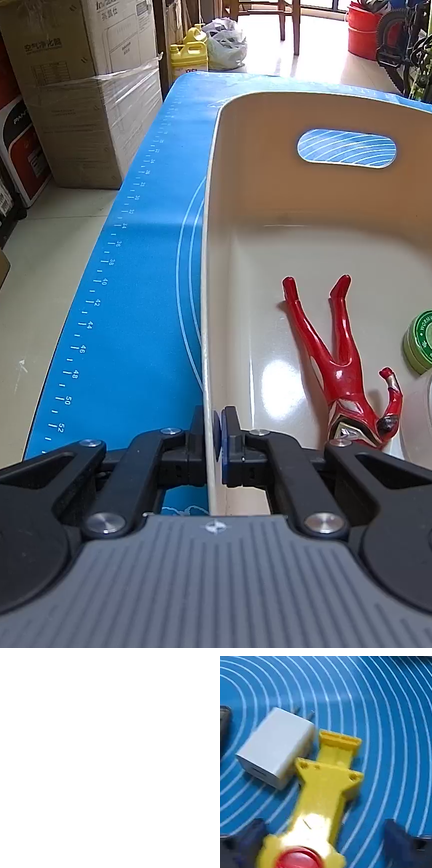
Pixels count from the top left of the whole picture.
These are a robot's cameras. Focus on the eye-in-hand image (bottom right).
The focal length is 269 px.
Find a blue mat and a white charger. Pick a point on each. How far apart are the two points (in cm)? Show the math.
Blue mat: at (399, 726), depth ≈ 20.6 cm
White charger: at (277, 746), depth ≈ 16.9 cm
Gap in the image plane ≈ 9.1 cm
Depth gap = 20.6 - 16.9 = 3.7 cm
Distance = √(gap in the image plane² + depth gap²) = √(9.1² + 3.7²) = 9.8 cm
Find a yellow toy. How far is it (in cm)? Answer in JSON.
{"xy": [318, 816], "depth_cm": 13.3}
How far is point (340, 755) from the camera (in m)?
0.175
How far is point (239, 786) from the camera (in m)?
0.179
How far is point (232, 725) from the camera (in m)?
0.205
